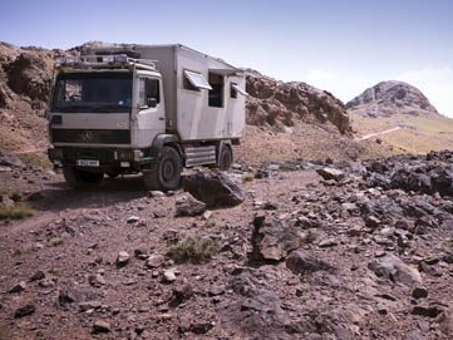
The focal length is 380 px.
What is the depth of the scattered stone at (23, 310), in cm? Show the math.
Edges: (14, 314), (35, 307)
True size ≈ 27.3 cm
Size in the image = sqrt((35 - 14)^2 + (314 - 307)^2) = 22 px
Distance from the camera = focal length * true size / size in the image = 380 * 27.3 / 22 = 471.5 cm
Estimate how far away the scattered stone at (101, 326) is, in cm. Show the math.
Edges: (92, 326), (111, 326)
True size ≈ 20.5 cm
Size in the image = 111 - 92 = 19 px
Distance from the camera = focal length * true size / size in the image = 380 * 20.5 / 19 = 410.0 cm
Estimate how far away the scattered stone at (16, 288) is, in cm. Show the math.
Edges: (9, 293), (25, 281)
True size ≈ 26.1 cm
Size in the image = sqrt((25 - 9)^2 + (293 - 281)^2) = 20 px
Distance from the camera = focal length * true size / size in the image = 380 * 26.1 / 20 = 495.9 cm
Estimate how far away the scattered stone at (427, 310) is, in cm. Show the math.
Edges: (410, 311), (443, 311)
True size ≈ 39.0 cm
Size in the image = 443 - 410 = 33 px
Distance from the camera = focal length * true size / size in the image = 380 * 39.0 / 33 = 449.1 cm
